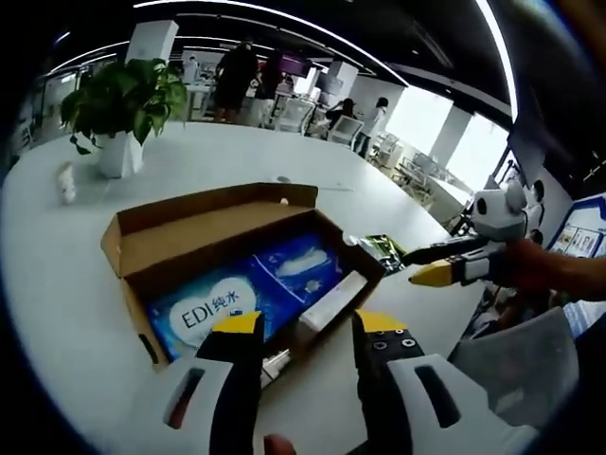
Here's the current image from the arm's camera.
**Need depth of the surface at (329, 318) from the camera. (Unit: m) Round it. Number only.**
0.2

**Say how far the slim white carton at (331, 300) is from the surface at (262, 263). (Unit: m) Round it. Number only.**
0.1

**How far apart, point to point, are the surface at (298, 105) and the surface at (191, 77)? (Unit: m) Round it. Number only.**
3.5

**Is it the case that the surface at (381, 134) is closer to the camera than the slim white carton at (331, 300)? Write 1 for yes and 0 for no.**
0

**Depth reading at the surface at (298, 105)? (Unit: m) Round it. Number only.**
2.4

